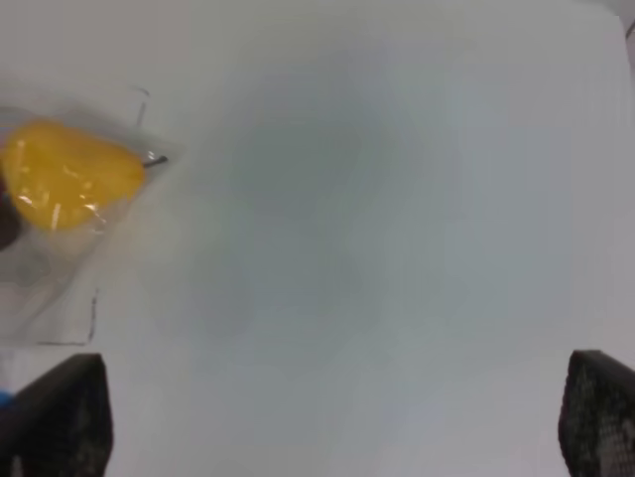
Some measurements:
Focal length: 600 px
Left or right: where is the yellow toy at pixel (64, 184) relative to the jaws?
Left, no doubt.
How far forward of the tool tip is the yellow toy at pixel (64, 184), along the tool axis in centimetres?
31.0 centimetres more.
